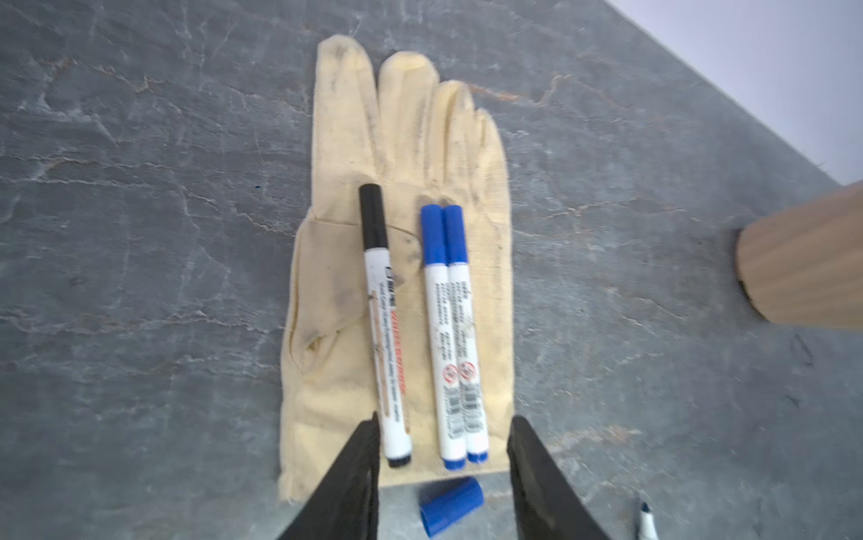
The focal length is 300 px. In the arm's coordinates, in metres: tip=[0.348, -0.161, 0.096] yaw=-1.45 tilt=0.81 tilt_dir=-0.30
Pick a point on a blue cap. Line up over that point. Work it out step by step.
Blue cap: at (453, 220)
Where the gripper would land: (384, 407)
Error right in the image ≈ 0.037 m
Error up in the image ≈ 0.097 m
Image right, in the arm's axes = (cos(yaw), sin(yaw)) = (cos(-1.45), sin(-1.45)) = (0.121, -0.993)
Image up, in the arm's axes = (-sin(yaw), cos(yaw)) = (0.993, 0.121)
Move = error right · image right + error up · image up = 0.037 · (0.121, -0.993) + 0.097 · (0.993, 0.121) = (0.101, -0.025) m
Target = tip + move = (0.348, -0.161) + (0.101, -0.025) = (0.449, -0.186) m
Distance to move = √(0.101² + (-0.025)²) = 0.104 m
Lined up to begin with (within 0.02 m)? 0.104 ≥ 0.02, so no
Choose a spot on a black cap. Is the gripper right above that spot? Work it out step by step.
Black cap: at (370, 190)
Where the gripper would land: (384, 407)
Error right in the image ≈ -0.013 m
Error up in the image ≈ 0.106 m
Image right, in the arm's axes = (cos(yaw), sin(yaw)) = (cos(-1.45), sin(-1.45)) = (0.121, -0.993)
Image up, in the arm's axes = (-sin(yaw), cos(yaw)) = (0.993, 0.121)
Move = error right · image right + error up · image up = -0.013 · (0.121, -0.993) + 0.106 · (0.993, 0.121) = (0.104, 0.026) m
Target = tip + move = (0.348, -0.161) + (0.104, 0.026) = (0.452, -0.135) m
Distance to move = √(0.104² + 0.026²) = 0.107 m
Lined up (within 0.02 m)? 0.107 ≥ 0.02, so no
